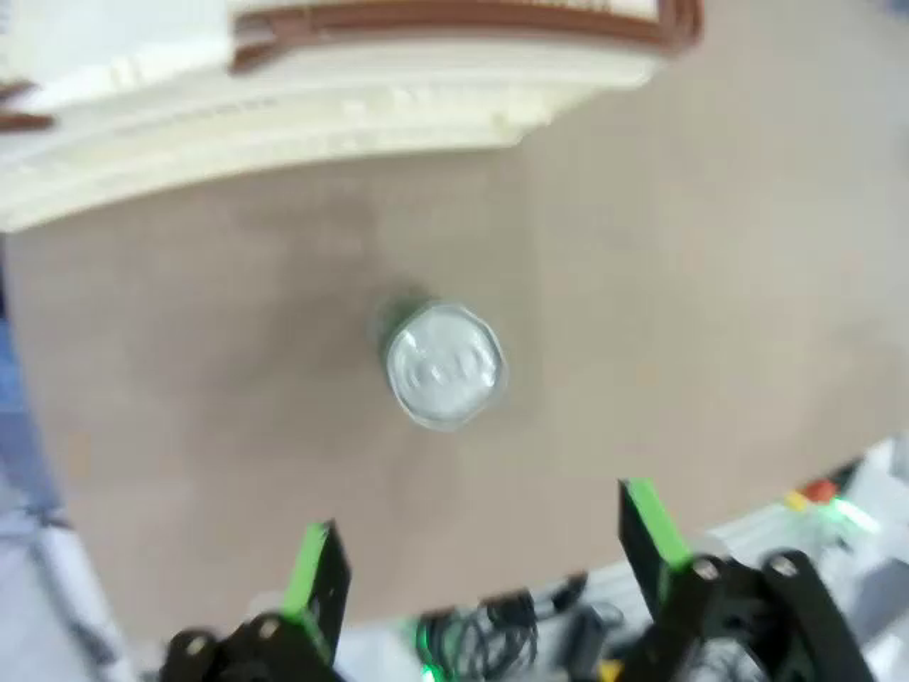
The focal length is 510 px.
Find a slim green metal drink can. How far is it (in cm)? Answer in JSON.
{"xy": [445, 364], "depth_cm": 21.6}
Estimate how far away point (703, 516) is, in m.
0.440
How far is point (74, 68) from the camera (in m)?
0.108
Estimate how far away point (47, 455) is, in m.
0.303
